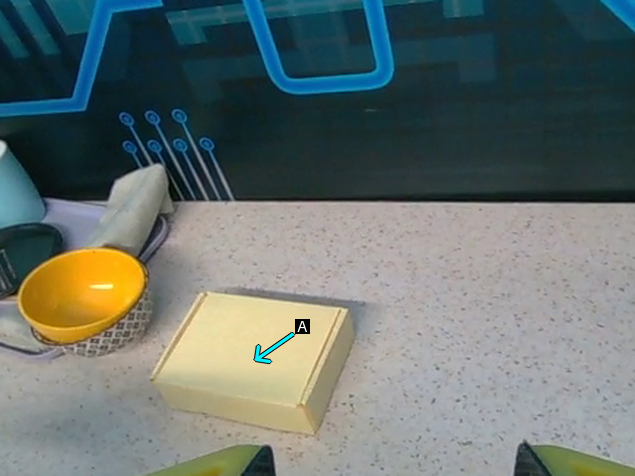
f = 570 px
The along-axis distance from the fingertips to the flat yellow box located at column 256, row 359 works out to 33 cm.
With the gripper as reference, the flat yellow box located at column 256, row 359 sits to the left.
